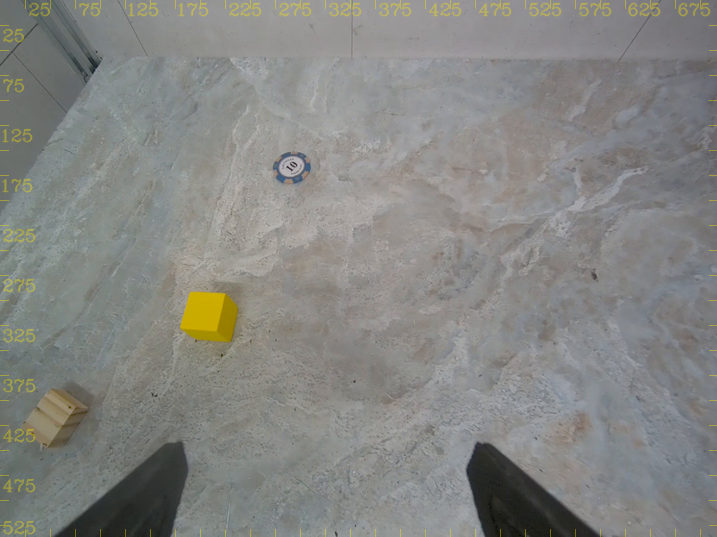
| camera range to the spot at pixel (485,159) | 331 millimetres. |
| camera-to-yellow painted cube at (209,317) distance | 218 millimetres. |
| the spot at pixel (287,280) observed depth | 266 millimetres. |
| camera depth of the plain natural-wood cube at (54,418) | 196 millimetres. |
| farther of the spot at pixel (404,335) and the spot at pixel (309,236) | The spot at pixel (309,236). |
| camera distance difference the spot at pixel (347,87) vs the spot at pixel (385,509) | 188 millimetres. |
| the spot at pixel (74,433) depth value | 204 millimetres. |
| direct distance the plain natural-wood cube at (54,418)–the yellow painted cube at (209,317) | 134 millimetres. |
